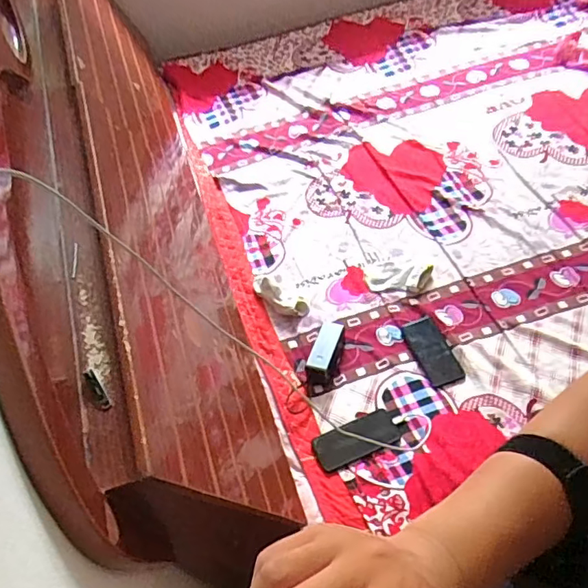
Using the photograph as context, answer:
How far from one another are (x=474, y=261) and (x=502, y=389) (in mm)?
347

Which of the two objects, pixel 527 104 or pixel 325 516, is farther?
pixel 527 104

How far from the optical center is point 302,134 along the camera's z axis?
5.407 ft

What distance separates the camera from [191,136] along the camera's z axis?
166.4 cm

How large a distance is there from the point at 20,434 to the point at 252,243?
2.946 feet

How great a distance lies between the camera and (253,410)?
100.9 centimetres

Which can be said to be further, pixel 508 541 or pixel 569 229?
pixel 569 229

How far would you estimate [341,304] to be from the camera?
1210mm

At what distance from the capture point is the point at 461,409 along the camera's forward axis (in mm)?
1008

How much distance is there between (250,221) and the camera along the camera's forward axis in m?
1.426

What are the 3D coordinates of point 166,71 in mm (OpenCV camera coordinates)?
(-396, -675, 1889)

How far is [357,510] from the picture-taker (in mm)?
882

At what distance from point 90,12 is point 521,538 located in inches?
63.63

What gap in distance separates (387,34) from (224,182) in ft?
2.654

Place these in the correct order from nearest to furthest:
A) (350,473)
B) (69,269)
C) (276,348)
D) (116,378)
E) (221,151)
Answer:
(116,378) < (69,269) < (350,473) < (276,348) < (221,151)

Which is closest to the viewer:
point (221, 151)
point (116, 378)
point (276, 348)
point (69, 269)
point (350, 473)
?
point (116, 378)

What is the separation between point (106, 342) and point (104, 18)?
1.155m

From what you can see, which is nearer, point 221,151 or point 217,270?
point 217,270

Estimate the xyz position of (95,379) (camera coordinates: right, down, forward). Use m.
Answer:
(-0.256, 0.119, 0.695)

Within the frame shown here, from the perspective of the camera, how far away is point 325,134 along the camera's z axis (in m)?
1.633

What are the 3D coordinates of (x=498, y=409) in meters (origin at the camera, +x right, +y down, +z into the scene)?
(0.407, 0.234, 0.997)

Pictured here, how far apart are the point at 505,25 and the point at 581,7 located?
1.056ft

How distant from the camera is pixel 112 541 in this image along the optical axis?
556 millimetres
